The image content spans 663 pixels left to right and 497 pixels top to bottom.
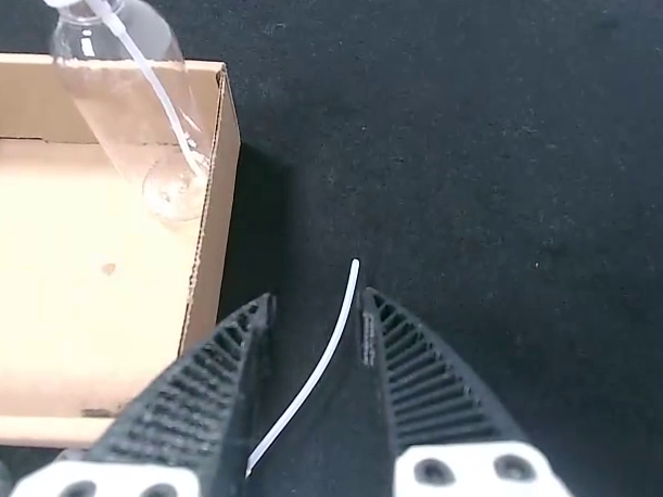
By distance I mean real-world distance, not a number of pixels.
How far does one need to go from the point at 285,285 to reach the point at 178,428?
5.06 inches

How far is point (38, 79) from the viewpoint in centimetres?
22.1

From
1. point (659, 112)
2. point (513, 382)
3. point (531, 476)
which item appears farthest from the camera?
point (659, 112)

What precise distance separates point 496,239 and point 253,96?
0.481 feet

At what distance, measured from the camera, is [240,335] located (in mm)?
115

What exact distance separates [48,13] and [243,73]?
13.7 cm

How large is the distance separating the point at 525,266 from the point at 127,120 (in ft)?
0.559

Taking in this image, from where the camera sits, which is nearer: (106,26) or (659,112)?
(106,26)

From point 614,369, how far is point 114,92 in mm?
210

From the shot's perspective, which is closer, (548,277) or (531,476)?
(531,476)

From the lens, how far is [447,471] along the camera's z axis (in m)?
0.079

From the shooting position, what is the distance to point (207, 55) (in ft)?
0.919

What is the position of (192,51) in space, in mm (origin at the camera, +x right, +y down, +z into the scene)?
(-80, -113, 282)

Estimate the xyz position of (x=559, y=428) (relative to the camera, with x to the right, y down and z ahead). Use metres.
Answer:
(0.086, 0.068, 0.188)

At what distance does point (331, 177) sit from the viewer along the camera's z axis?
0.241 meters

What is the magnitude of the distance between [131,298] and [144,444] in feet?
0.465

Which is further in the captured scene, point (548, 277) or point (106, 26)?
point (548, 277)

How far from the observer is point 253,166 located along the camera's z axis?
24.5cm

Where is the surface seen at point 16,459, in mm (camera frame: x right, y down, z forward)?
(-119, 80, 185)

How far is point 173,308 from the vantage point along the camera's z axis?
0.212m

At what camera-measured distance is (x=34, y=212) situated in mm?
236

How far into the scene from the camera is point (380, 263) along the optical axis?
0.720 feet

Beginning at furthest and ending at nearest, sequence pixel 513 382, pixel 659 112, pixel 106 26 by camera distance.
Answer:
1. pixel 659 112
2. pixel 513 382
3. pixel 106 26
